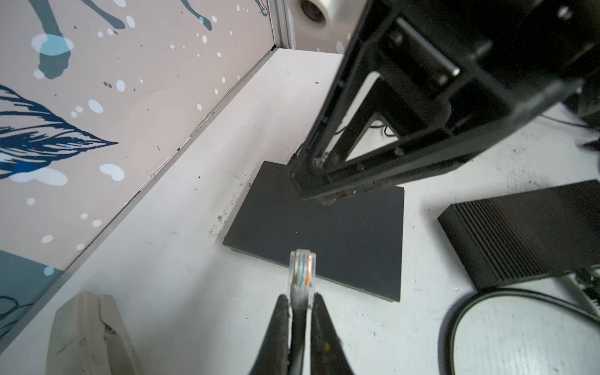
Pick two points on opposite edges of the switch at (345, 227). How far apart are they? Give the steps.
Physical size ≈ 15.9 cm
Edge pixels: (246, 195), (402, 246)
Size in the image = √((402 − 246)² + (246 − 195)²) = 164 px
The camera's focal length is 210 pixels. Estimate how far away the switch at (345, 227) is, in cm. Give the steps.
Depth = focal length × physical size / size in the image = 210 × 15.9 / 164 = 20.4 cm
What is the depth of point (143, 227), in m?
0.249
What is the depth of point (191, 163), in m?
0.302
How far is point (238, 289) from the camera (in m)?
0.200
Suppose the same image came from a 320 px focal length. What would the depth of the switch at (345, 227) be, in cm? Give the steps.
Depth = focal length × physical size / size in the image = 320 × 15.9 / 164 = 31.0 cm
